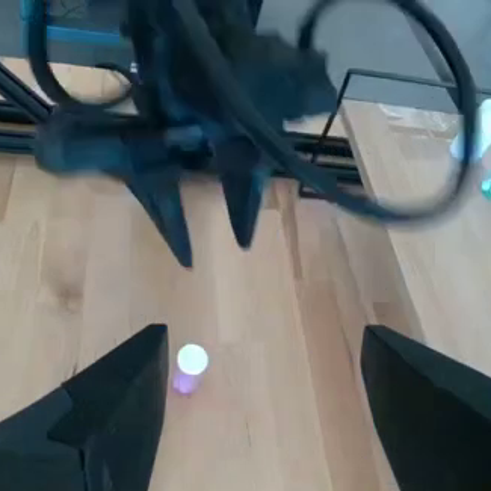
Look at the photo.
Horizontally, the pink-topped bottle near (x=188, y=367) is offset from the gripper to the left.
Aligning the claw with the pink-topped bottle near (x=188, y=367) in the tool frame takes 0.03 m left and 0.18 m down.
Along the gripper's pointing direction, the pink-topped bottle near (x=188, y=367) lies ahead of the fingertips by 0.27 m.
